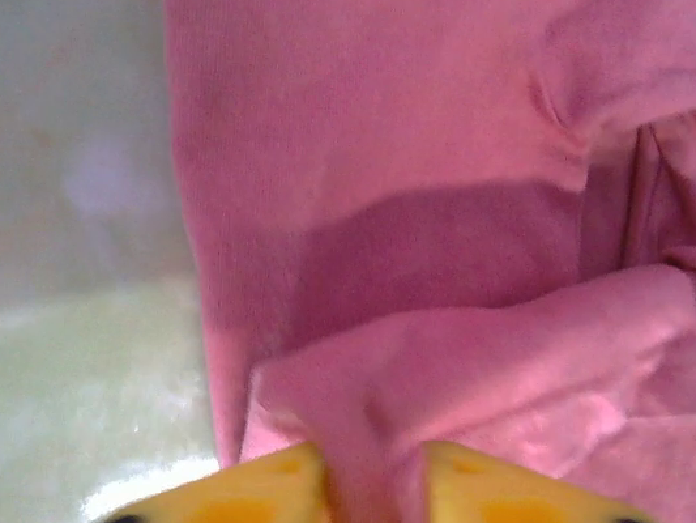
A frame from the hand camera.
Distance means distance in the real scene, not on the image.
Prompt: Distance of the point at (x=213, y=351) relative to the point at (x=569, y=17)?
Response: 123 mm

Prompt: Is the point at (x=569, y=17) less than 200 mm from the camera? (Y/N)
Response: Y

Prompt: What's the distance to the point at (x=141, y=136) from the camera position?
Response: 114 mm

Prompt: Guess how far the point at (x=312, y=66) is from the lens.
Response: 116 mm

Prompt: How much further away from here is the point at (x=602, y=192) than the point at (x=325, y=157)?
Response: 32 mm

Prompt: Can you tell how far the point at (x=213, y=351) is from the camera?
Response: 127 mm

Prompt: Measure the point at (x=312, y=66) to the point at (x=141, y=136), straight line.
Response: 41 mm

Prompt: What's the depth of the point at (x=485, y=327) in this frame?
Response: 116 mm

